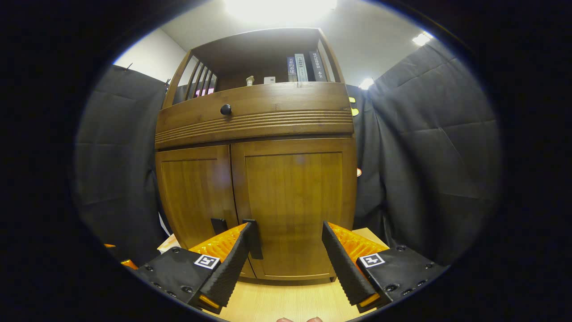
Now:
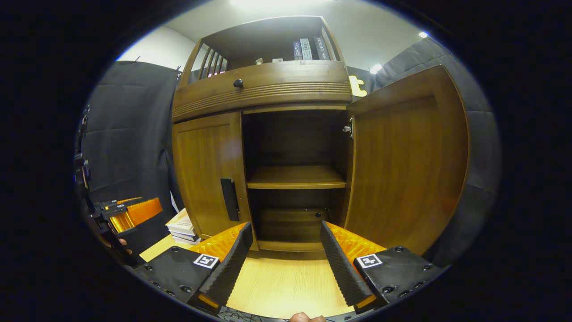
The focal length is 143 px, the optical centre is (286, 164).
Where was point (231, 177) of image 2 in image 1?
[221, 214]
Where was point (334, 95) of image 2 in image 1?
[335, 126]
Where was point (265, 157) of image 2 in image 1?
hidden
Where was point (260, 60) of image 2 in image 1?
[251, 78]
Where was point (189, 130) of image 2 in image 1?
[173, 160]
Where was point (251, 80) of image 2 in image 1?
[241, 106]
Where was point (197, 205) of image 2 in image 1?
[188, 237]
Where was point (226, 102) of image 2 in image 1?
[213, 132]
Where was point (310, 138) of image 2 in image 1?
hidden
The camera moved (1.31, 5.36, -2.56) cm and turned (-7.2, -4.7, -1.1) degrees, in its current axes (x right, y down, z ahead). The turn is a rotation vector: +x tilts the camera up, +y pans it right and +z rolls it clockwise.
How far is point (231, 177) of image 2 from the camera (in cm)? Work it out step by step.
Same point in image 1: (221, 214)
Lens distortion: too large to triangulate
Depth by eye: about 32.6 cm
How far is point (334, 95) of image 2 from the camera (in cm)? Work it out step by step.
Same point in image 1: (335, 126)
Lens distortion: too large to triangulate
Depth by eye: about 25.7 cm
